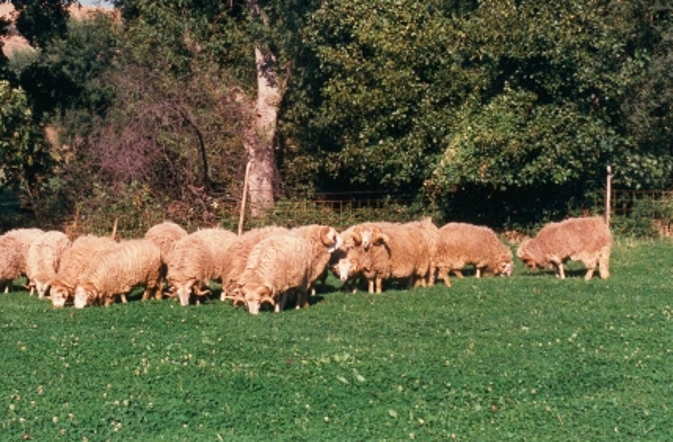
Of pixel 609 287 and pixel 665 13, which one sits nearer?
pixel 609 287

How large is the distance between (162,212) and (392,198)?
6.09 meters

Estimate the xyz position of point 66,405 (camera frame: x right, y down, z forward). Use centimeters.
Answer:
(-261, 179, 1027)

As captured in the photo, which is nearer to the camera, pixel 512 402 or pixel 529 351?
pixel 512 402

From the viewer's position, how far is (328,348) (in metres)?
12.8

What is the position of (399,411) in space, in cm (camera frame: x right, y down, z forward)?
(59, 181, 1024)

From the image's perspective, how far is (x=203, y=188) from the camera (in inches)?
1080

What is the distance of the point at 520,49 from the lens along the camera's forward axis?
84.6ft

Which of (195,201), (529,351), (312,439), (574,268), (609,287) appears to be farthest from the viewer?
(195,201)

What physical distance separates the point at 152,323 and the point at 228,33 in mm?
17706

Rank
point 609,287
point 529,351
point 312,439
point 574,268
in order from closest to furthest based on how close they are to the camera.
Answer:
point 312,439 → point 529,351 → point 609,287 → point 574,268

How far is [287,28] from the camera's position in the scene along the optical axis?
95.1 feet

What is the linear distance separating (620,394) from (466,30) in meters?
16.3

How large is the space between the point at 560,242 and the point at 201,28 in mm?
14457

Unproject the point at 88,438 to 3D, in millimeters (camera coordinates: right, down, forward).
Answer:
(-2172, 1906, 9305)

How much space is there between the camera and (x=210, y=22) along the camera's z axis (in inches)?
1248

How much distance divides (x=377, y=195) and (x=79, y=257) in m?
12.2

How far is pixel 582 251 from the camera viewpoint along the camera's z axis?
67.6 feet

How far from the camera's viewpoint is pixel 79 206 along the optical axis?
2639cm

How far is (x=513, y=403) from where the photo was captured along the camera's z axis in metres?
10.5

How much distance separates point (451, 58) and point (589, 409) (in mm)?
16820

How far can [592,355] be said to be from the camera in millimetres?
12586

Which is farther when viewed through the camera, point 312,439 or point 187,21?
point 187,21
